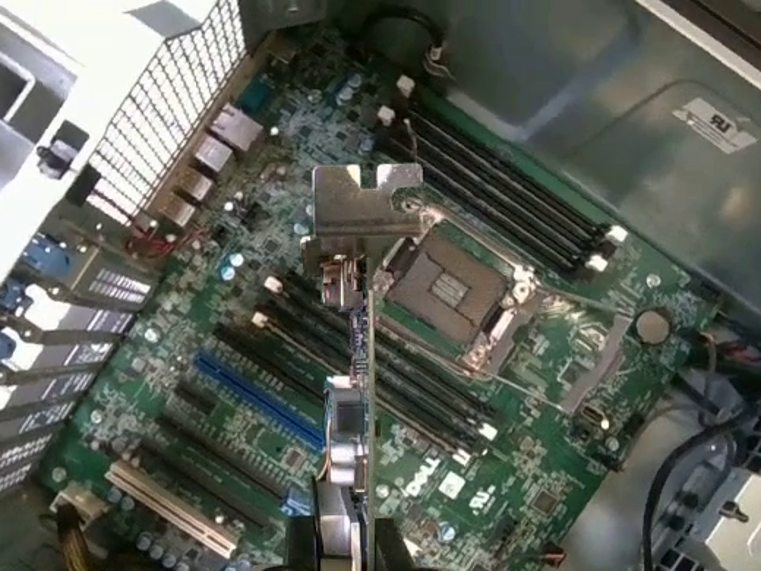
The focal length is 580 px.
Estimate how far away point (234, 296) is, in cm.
33.8
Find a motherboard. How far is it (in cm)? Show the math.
Position in the image: (526, 365)
Edges: (173, 252), (585, 504)
Span in pixels = √((585 - 173)² + (504 - 252)²) = 483 px
Actual span ≈ 28.7 cm
Distance from the camera = focal length × actual span / span in pixels = 580 × 28.7 / 483 = 34.5 cm
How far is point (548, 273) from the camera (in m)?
0.34
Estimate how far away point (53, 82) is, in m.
0.35
